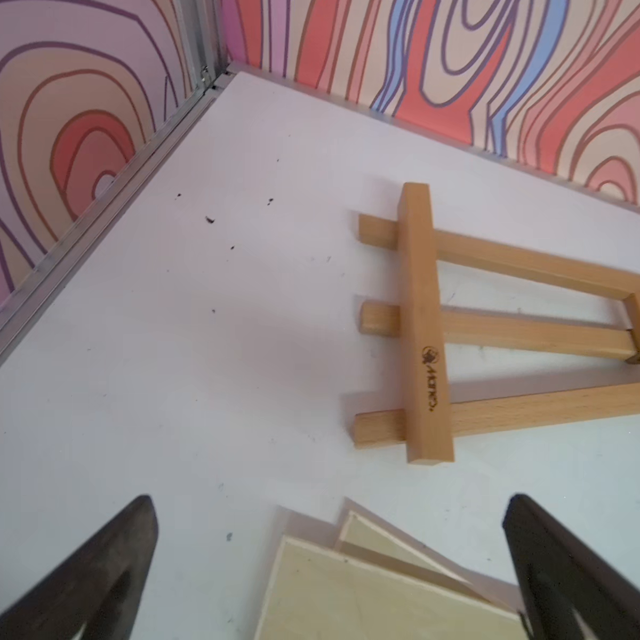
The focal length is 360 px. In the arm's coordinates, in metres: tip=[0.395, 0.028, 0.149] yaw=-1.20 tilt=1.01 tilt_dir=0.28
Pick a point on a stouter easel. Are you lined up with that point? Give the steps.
Stouter easel: pixel (429, 421)
Going straight down, the gripper lands at: (297, 531)
Gap right in the picture ~ 0.070 m
Gap up in the picture ~ 0.049 m
Picture right, in the arm's axes = (cos(yaw), sin(yaw)) = (cos(-1.20), sin(-1.20)) = (0.362, -0.932)
Picture up, in the arm's axes = (-sin(yaw), cos(yaw)) = (0.932, 0.362)
Move = gap right * picture right + gap up * picture up = 0.070 * (0.362, -0.932) + 0.049 * (0.932, 0.362) = (0.071, -0.048) m
Target = tip + move = (0.395, 0.028) + (0.071, -0.048) = (0.466, -0.020) m
Distance to move = sqrt(0.071**2 + (-0.048)**2) = 0.086 m
Lined up (within 0.02 m)? 0.086 >= 0.02, so no
